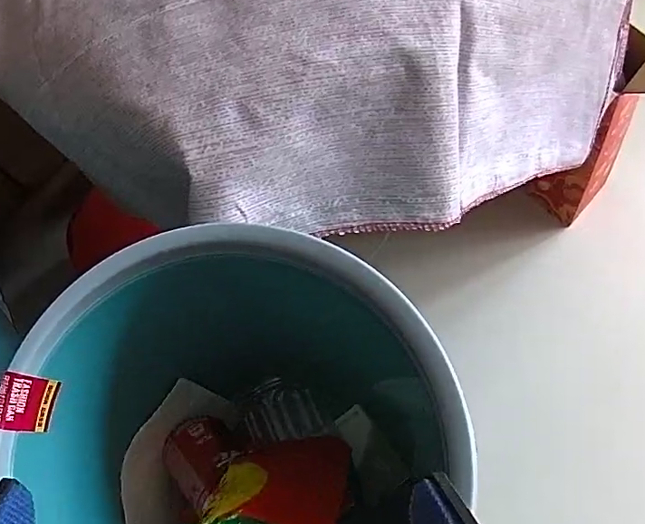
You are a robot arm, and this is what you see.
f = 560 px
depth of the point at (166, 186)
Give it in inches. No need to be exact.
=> 11 inches.
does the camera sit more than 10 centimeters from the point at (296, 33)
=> Yes.
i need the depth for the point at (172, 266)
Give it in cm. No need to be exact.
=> 27 centimeters.
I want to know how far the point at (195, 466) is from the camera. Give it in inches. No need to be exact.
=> 14 inches.
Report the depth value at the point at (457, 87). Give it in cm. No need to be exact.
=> 28 centimeters.
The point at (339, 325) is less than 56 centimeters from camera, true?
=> Yes.
